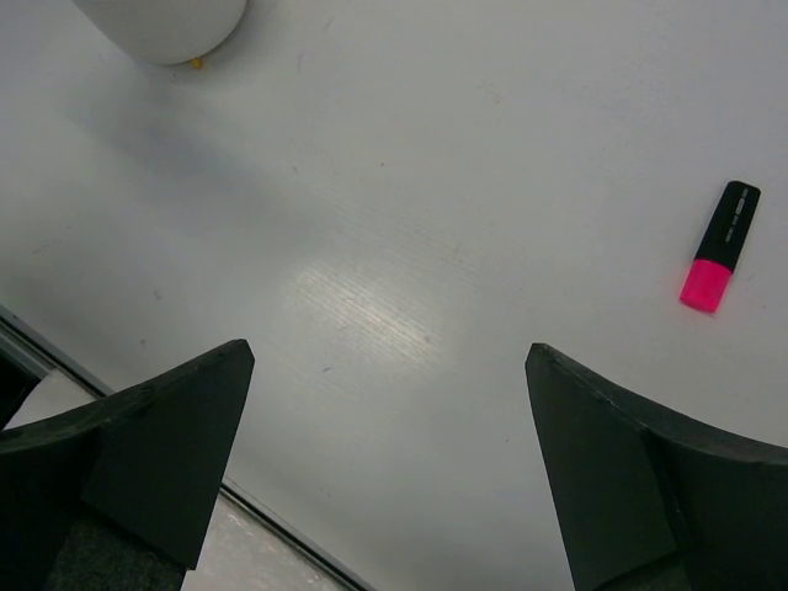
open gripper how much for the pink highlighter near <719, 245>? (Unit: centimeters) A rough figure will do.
Looks like 3 cm.
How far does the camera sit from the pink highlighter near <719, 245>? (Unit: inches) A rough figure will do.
The depth is 14 in.
